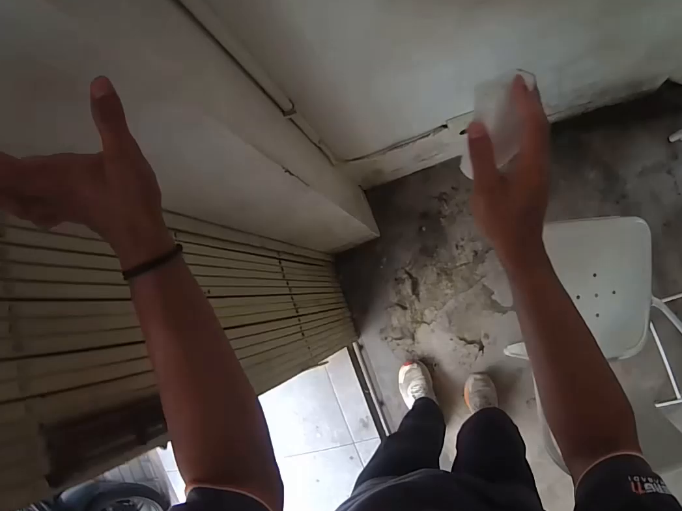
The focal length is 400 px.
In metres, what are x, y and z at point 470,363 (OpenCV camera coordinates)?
(0.446, 0.382, 1.323)

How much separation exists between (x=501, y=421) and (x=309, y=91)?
0.818m

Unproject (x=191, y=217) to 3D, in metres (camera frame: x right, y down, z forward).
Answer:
(-0.263, -0.064, 0.670)

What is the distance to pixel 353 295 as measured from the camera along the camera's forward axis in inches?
56.74

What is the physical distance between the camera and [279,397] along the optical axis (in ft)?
4.837

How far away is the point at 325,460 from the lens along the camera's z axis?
143.5 centimetres

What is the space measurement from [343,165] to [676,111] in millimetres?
1423

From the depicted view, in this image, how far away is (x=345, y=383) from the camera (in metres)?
1.430

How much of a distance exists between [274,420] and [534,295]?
135.1cm

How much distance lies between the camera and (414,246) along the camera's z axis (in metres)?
1.428

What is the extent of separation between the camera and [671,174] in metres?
1.177

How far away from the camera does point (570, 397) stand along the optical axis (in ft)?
1.035

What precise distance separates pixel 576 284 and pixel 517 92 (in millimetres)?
743

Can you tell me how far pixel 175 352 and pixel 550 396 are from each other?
0.338m

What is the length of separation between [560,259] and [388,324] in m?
0.685

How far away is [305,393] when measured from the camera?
4.794 feet

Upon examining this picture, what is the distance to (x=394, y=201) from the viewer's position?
4.784 feet

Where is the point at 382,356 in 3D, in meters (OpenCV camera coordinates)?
(0.142, 0.360, 1.402)
